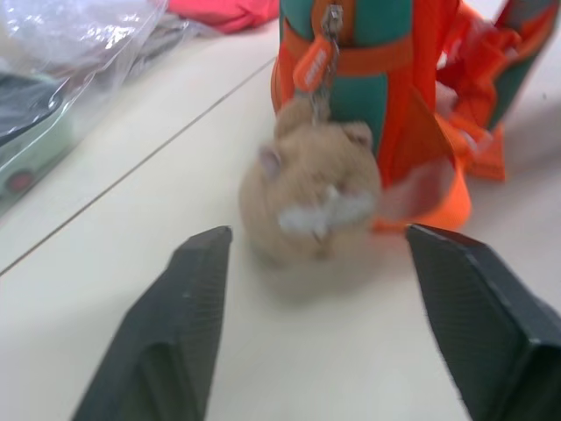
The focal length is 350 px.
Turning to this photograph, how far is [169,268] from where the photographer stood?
74 mm

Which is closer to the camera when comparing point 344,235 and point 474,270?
point 474,270

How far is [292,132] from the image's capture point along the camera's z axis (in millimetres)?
180

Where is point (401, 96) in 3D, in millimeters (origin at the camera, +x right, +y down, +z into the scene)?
(66, -63, 188)

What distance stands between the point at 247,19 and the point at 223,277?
1.580 feet

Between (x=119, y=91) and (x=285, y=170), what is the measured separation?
0.889 feet

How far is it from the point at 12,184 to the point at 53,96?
0.300 ft

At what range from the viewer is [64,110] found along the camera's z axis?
1.025 feet

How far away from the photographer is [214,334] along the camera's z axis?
0.246 ft

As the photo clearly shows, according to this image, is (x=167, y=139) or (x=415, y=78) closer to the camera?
(x=415, y=78)

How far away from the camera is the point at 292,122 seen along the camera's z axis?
0.182m

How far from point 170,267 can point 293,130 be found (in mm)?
122

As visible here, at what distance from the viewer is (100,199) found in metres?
0.256

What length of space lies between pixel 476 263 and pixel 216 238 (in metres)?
0.059

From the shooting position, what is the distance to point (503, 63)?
237 mm

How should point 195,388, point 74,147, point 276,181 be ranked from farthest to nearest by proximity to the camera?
point 74,147
point 276,181
point 195,388

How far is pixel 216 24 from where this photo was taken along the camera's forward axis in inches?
18.59

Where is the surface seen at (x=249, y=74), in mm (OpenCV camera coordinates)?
(-34, -152, 380)

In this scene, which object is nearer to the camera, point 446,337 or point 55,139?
point 446,337

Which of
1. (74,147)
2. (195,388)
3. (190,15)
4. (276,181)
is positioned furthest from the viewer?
(190,15)

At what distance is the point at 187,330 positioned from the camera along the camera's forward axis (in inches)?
2.42

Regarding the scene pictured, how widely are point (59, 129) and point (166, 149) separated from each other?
0.105m

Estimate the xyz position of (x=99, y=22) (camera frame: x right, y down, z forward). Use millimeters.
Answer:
(-200, -210, 378)
